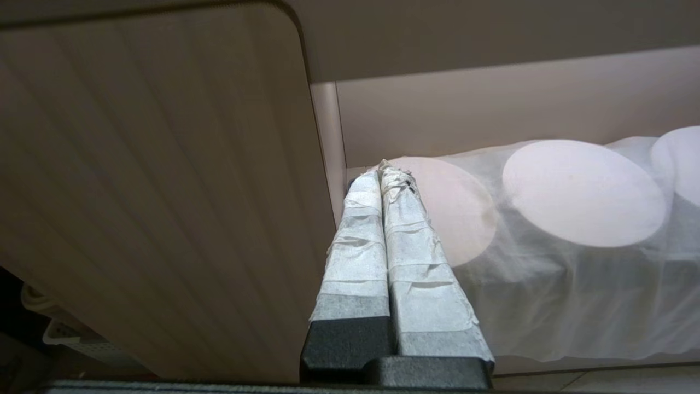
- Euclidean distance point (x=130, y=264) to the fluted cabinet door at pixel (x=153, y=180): 6 inches.
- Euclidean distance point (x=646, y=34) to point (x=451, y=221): 14 inches.
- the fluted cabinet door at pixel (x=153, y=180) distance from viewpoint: 12 inches.
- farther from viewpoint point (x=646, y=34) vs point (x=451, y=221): Point (x=451, y=221).
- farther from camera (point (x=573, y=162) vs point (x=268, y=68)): Point (x=573, y=162).
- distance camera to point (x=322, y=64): 10 inches.
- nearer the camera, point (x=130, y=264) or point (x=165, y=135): Point (x=165, y=135).
